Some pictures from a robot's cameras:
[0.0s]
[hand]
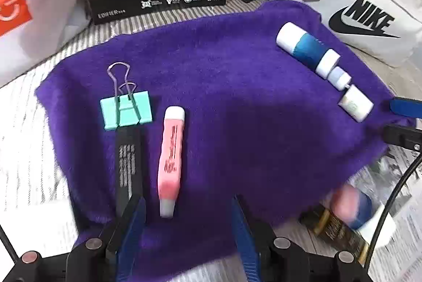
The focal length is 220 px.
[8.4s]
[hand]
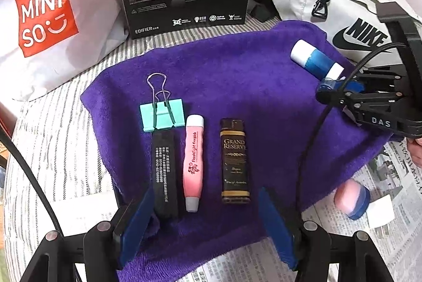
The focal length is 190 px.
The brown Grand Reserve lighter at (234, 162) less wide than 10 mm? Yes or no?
No
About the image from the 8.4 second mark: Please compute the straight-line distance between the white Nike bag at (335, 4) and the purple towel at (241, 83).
Approximately 228 mm
